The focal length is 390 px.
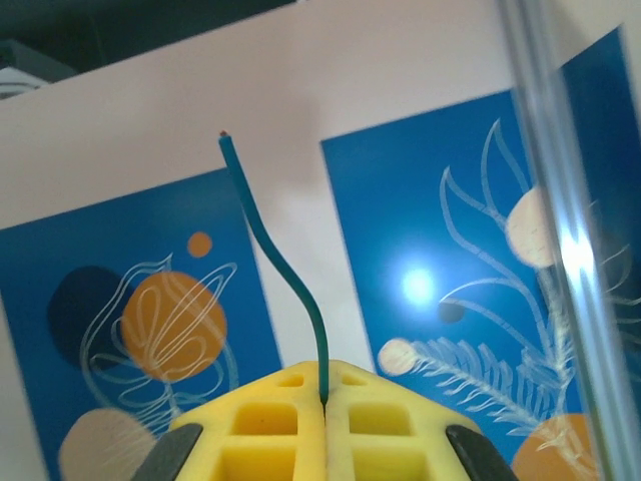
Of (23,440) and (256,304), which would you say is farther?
(23,440)

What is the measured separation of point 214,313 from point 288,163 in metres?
0.236

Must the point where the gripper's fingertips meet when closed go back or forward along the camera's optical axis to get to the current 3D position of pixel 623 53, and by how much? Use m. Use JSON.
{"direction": "forward", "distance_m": 0.257}

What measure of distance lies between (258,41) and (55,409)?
627 mm

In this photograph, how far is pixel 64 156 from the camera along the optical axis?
57.7cm

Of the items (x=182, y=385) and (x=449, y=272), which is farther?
(x=182, y=385)

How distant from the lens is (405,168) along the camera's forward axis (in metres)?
0.515

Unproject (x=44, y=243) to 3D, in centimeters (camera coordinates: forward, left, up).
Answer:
(59.0, 41.4, -0.4)

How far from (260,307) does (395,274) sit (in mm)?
191

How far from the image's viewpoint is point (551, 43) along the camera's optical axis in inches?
17.56

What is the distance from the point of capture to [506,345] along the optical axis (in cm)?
51.2

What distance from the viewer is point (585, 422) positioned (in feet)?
1.656

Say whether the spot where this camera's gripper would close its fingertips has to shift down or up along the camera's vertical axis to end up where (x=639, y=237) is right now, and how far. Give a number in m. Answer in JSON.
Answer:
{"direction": "up", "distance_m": 0.036}

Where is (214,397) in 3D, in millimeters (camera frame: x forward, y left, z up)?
(568, 150, -227)

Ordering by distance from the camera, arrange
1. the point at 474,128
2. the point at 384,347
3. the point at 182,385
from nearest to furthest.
the point at 474,128 → the point at 384,347 → the point at 182,385

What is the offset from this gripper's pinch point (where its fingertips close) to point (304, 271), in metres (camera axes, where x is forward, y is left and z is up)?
(0.447, 0.020, -0.008)

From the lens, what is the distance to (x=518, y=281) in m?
0.505

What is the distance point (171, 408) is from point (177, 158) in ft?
1.198

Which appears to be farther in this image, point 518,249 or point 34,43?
point 34,43

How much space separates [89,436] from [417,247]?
1.868 ft

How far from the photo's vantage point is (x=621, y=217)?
1.321 feet

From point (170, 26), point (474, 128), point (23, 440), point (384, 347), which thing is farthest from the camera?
point (170, 26)

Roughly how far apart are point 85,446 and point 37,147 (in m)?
0.460

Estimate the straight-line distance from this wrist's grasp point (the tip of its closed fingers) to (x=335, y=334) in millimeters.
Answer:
457

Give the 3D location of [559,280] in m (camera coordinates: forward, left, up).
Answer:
(0.495, -0.305, -0.050)

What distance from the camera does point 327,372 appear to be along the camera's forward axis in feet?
0.272

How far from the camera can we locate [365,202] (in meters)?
0.524
